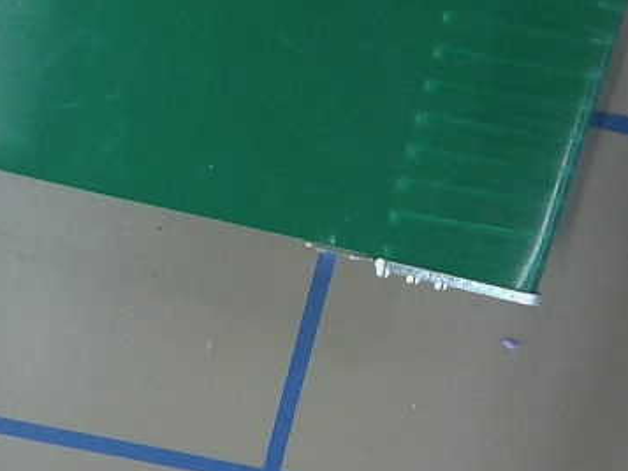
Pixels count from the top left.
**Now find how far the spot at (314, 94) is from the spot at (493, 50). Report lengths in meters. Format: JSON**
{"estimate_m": 0.082}

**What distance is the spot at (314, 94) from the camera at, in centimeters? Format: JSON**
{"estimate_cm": 36.2}

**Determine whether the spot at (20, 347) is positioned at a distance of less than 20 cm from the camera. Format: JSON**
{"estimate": false}

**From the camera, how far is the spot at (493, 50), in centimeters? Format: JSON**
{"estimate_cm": 36.7}

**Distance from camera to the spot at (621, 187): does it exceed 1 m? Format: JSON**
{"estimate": false}

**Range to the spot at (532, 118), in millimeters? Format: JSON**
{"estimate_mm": 376}

